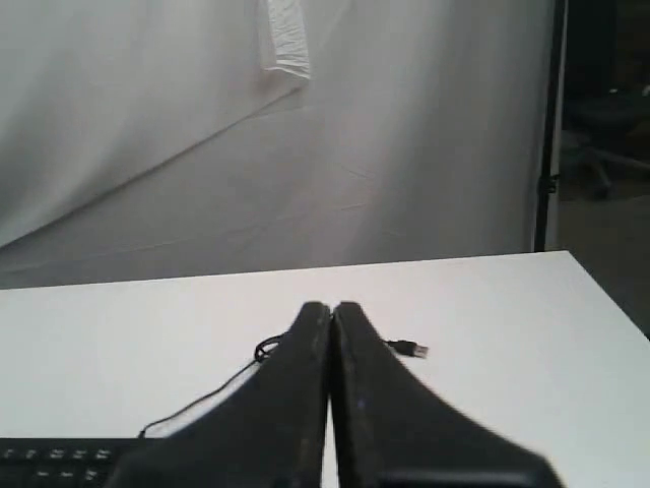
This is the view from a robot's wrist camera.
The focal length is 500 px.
How far must I push the gripper forward so the fingertips line up with the keyboard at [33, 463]? Roughly 18.7 cm
Sideways, where's the keyboard compared to the fingertips? 21.4 cm left
Up or down from the gripper's aim in the wrist cam: how far to the keyboard? 22.0 cm down
